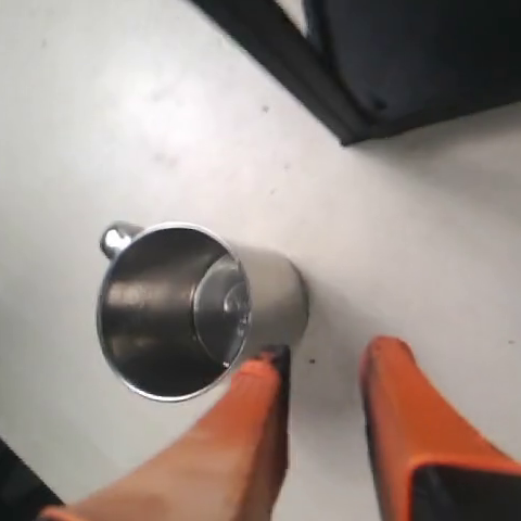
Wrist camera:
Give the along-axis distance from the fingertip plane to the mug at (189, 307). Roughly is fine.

19 cm.

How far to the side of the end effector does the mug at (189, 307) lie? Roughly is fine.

8 cm left.

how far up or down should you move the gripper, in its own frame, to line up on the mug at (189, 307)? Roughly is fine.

8 cm down.

